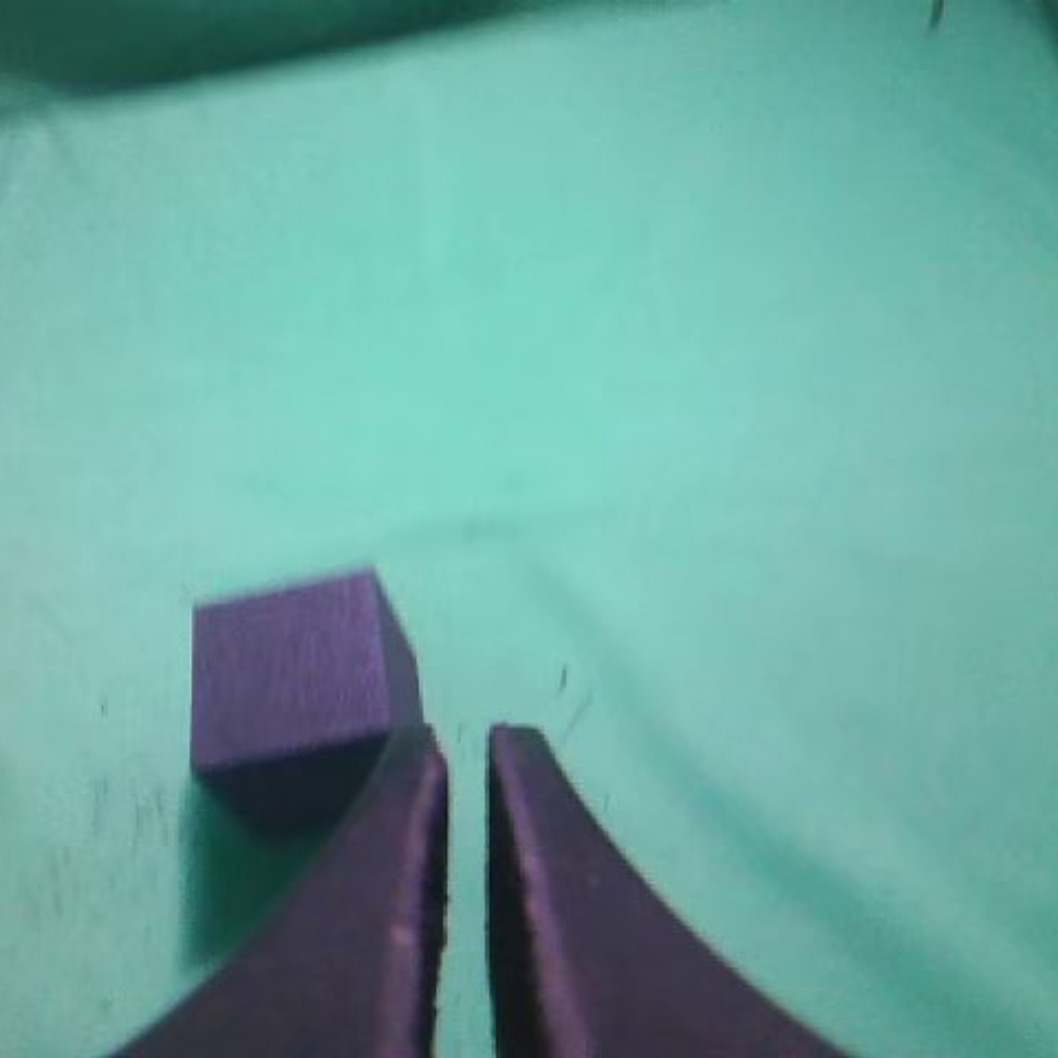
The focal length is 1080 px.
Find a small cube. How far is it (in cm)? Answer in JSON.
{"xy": [300, 671], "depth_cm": 30.3}
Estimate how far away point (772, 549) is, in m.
0.366
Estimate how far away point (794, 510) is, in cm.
37.5
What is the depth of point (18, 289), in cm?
54.6
